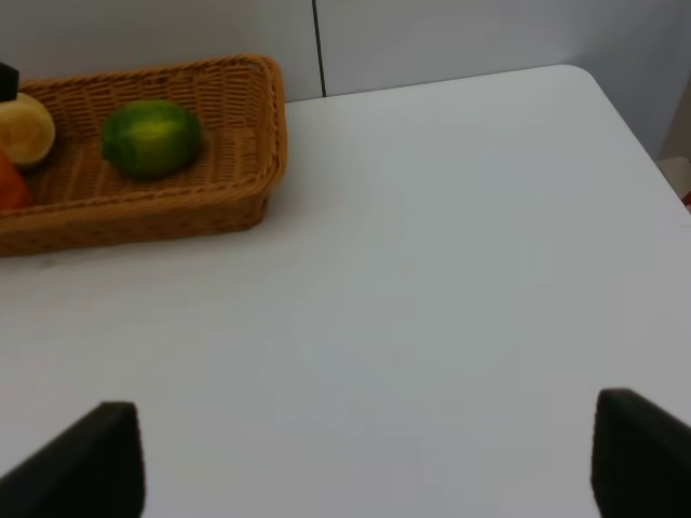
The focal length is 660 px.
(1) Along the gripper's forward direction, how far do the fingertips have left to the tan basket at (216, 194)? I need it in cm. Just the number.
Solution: 36.7
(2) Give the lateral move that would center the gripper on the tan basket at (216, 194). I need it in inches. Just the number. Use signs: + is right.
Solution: -3.5
